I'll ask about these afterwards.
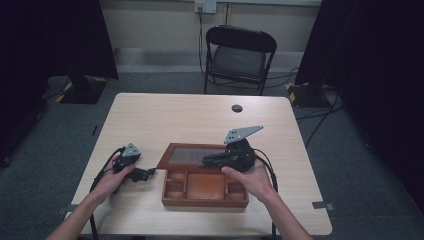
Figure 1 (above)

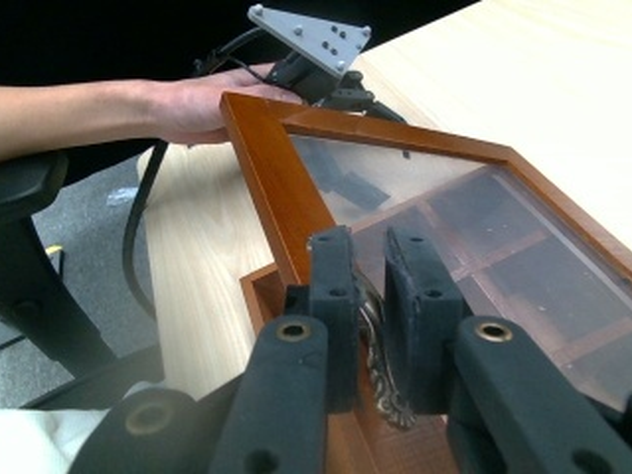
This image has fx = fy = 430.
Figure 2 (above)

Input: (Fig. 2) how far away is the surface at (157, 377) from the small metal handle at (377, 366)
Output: 16.6in.
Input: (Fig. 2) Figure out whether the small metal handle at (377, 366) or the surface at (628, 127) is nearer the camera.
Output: The small metal handle at (377, 366).
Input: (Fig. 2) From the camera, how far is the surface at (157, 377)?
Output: 18.2in.
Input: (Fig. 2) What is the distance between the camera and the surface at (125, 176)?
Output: 66.4in.
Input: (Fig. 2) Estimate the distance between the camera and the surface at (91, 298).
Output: 52.3in.
